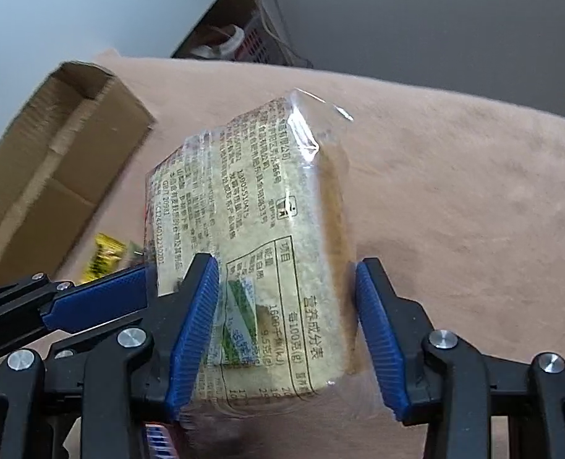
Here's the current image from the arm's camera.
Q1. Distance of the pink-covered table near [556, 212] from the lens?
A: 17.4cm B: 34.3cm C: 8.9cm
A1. A: 17.4cm

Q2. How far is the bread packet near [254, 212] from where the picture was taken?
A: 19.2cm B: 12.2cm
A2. B: 12.2cm

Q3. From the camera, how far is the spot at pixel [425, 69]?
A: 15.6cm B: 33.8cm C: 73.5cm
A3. C: 73.5cm

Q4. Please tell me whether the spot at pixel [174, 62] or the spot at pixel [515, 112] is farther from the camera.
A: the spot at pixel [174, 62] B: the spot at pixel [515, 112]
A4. A: the spot at pixel [174, 62]

